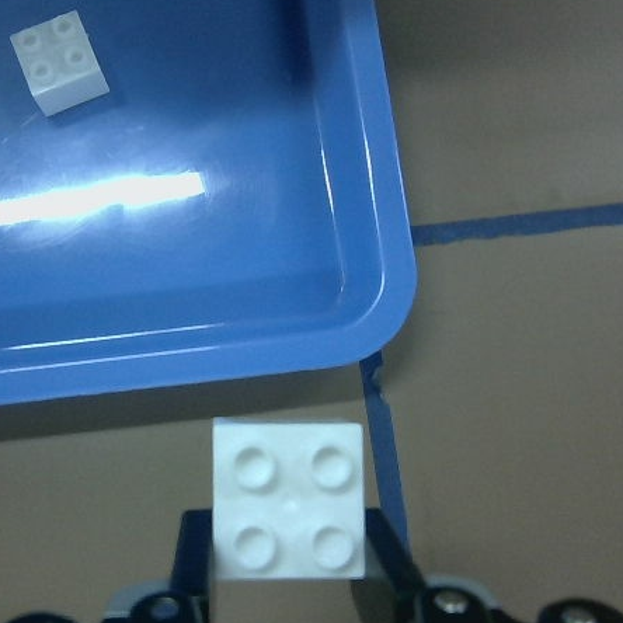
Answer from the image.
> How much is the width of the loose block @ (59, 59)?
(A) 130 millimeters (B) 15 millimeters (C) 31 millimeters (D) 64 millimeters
C
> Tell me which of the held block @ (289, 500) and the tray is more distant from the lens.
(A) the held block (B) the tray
B
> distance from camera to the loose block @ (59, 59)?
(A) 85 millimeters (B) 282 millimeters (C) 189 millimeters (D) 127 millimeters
B
